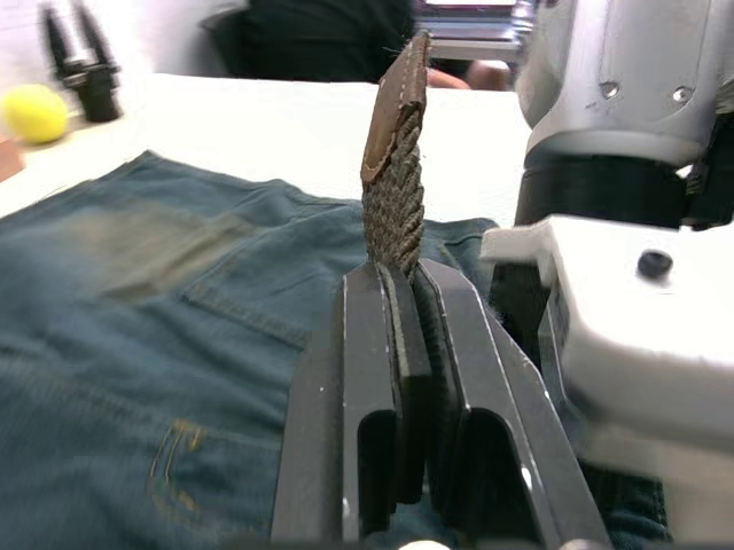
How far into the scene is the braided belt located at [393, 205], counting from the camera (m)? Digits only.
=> 0.097
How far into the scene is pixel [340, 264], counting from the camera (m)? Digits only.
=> 0.336
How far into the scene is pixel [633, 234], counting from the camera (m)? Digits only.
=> 0.099
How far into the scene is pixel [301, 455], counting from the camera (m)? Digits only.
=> 0.055
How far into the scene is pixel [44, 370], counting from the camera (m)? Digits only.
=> 0.235
